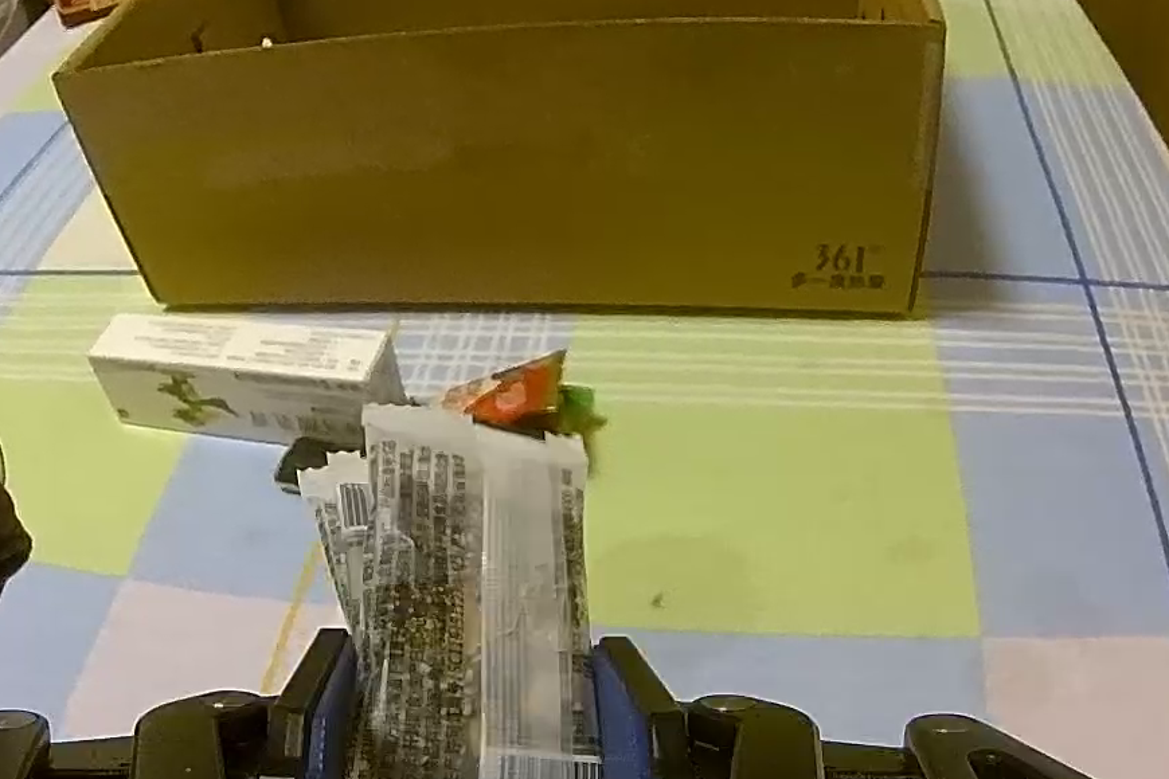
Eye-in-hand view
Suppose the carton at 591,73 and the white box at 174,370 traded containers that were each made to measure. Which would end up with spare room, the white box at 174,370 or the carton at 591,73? The white box
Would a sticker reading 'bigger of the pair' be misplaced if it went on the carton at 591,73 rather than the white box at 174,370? No
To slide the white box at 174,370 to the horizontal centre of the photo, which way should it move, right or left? Right
